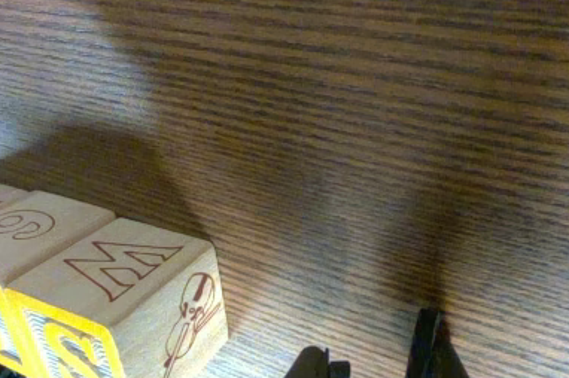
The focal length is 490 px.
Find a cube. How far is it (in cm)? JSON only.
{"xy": [116, 304], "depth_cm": 9.1}
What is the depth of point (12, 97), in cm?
11.8
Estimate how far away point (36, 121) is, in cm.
11.8
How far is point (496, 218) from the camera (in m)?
0.079
